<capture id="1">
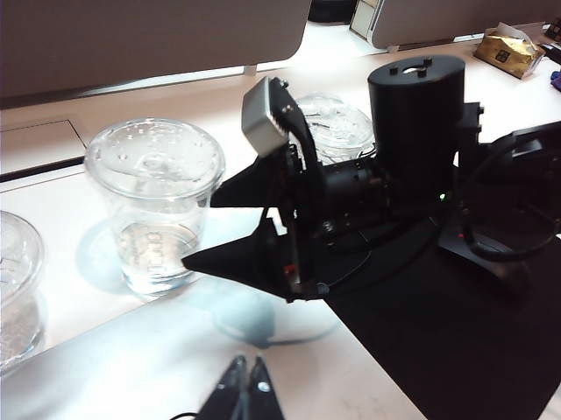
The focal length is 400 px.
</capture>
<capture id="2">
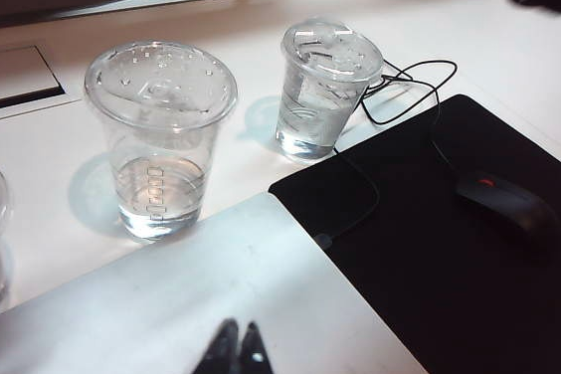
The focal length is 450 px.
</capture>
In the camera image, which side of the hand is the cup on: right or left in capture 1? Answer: left
